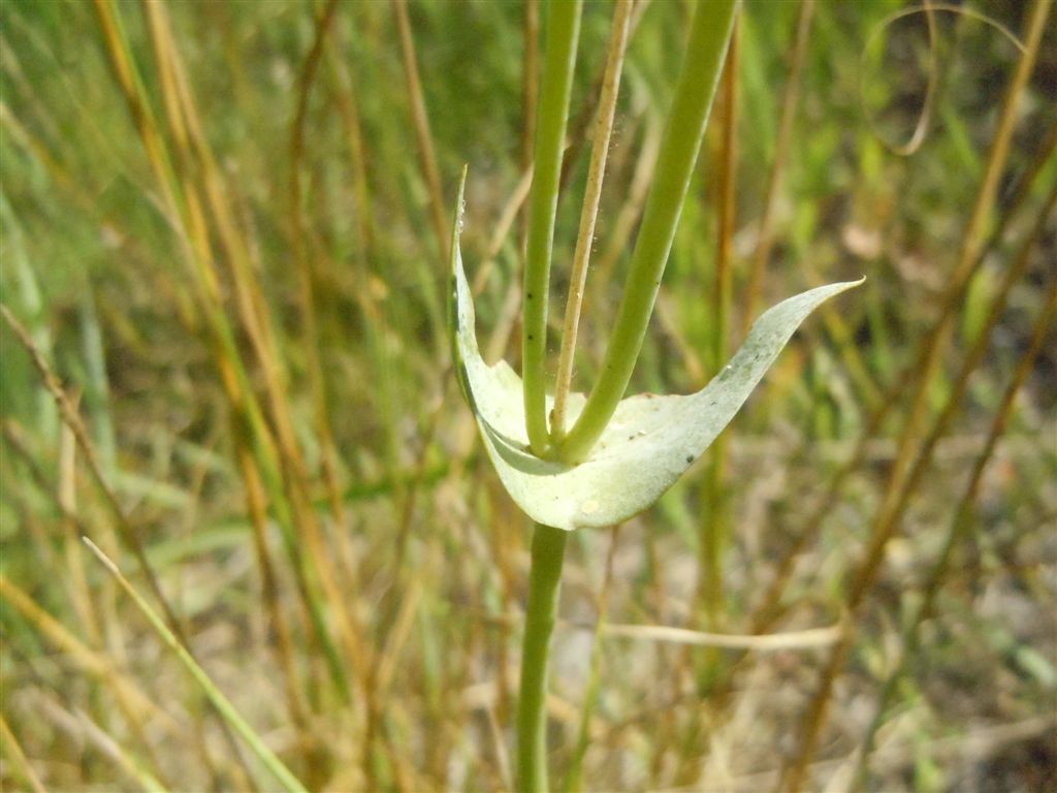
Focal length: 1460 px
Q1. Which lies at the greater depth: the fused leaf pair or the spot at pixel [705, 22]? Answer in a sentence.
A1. As for the fused leaf pair and the spot at pixel [705, 22], the farther away is the fused leaf pair.

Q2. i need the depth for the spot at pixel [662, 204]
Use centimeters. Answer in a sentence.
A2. The image puts the spot at pixel [662, 204] at a depth of 15.0 cm.

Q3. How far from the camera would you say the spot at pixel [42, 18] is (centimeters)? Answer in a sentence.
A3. In this image, the depth of the spot at pixel [42, 18] is roughly 22.8 cm.

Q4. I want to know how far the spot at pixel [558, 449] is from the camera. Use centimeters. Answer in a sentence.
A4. The spot at pixel [558, 449] appears at a camera distance of 16.9 cm.

